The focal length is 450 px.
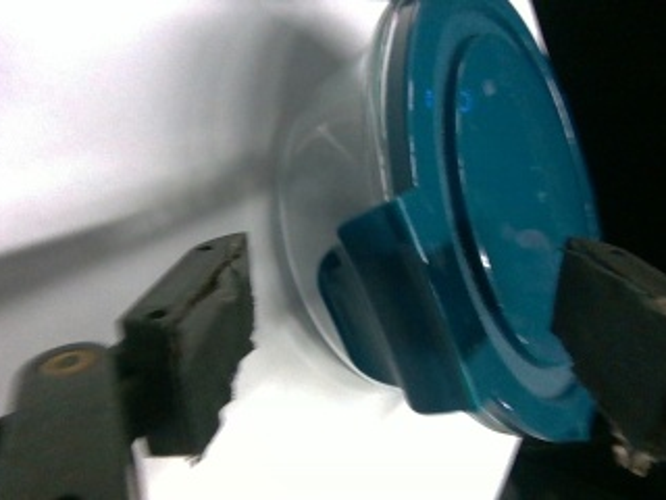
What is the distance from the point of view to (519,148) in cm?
14.2

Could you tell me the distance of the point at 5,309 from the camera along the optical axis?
0.10m

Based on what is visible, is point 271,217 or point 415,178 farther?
point 271,217

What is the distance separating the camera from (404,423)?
7.19 inches

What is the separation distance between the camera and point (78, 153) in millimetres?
112

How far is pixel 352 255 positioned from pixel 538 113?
11.5 centimetres

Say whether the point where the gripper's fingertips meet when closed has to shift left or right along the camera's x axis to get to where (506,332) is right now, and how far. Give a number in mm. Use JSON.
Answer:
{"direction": "right", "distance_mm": 26}

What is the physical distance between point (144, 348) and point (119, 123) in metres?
0.08

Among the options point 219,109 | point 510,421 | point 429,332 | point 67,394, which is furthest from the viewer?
point 219,109

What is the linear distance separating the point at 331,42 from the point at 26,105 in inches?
4.76

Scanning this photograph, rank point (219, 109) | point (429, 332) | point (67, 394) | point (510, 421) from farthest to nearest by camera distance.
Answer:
1. point (219, 109)
2. point (510, 421)
3. point (429, 332)
4. point (67, 394)

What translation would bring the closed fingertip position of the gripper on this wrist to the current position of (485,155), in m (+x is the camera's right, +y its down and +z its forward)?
(0.026, -0.034, 0.011)

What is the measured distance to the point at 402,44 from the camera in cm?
10.6

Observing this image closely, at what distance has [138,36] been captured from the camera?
0.421 ft

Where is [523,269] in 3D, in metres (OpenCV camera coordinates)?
(0.054, 0.006, 0.125)

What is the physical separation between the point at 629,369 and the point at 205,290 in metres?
0.07

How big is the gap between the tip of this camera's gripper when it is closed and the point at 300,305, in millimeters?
51

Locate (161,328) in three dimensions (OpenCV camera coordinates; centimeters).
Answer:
(-2.3, 1.0, 6.2)

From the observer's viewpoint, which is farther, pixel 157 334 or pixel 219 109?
pixel 219 109

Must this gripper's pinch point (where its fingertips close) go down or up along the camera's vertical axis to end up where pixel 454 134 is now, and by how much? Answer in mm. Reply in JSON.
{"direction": "up", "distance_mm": 36}

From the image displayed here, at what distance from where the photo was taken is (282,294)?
5.88 inches

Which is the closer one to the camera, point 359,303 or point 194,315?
point 194,315

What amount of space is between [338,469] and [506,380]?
0.07 m

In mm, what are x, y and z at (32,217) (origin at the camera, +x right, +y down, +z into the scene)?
(-66, -7, 103)

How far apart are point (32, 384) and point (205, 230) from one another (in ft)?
0.26

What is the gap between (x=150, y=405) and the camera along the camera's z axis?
65 millimetres

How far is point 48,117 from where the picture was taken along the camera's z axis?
0.11m
